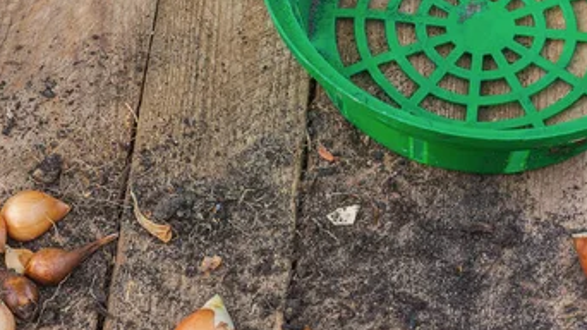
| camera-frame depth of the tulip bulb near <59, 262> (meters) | 0.897 |
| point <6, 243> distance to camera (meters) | 0.911 |
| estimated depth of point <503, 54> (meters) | 0.964 |
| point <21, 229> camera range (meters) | 0.911 |
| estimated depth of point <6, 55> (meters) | 0.979 |
